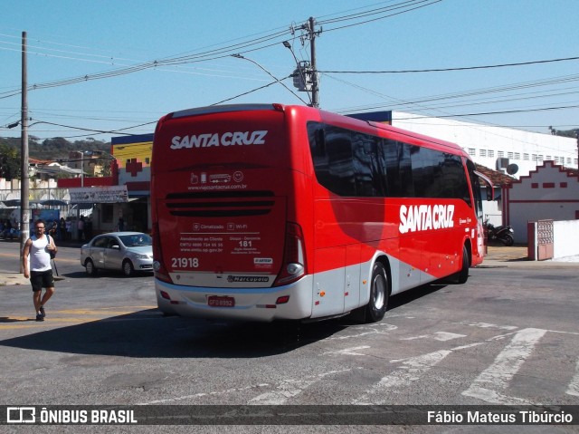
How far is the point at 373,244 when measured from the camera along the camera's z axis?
437 inches

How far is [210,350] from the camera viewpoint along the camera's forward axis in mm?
9289

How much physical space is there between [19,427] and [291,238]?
13.8ft

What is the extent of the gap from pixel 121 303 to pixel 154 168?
19.5 feet

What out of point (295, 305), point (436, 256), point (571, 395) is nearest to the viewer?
point (571, 395)

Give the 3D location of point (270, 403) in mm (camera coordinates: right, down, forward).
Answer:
(-183, 1837, 6488)

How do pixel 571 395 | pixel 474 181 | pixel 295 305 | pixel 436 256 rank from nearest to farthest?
pixel 571 395 → pixel 295 305 → pixel 436 256 → pixel 474 181

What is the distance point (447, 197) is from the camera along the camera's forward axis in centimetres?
1562

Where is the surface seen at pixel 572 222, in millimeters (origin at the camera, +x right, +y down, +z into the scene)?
(12202, 234, 28406)

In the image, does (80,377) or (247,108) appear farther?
(247,108)

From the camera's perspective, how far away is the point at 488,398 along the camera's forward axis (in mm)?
6672

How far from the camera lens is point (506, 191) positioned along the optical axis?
35312 mm

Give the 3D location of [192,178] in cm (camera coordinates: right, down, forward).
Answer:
(-141, -56, 955)

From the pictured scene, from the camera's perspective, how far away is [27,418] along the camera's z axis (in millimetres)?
6133

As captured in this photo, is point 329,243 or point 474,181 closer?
point 329,243

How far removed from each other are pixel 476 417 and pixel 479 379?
4.53ft

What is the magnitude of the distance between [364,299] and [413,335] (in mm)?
984

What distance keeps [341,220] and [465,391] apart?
369 cm

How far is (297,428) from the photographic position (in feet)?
19.0

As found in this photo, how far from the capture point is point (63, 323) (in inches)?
470

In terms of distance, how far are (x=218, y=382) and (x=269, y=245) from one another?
90.3 inches

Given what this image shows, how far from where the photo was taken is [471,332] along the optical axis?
10320 millimetres

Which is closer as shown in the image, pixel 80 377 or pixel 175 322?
pixel 80 377
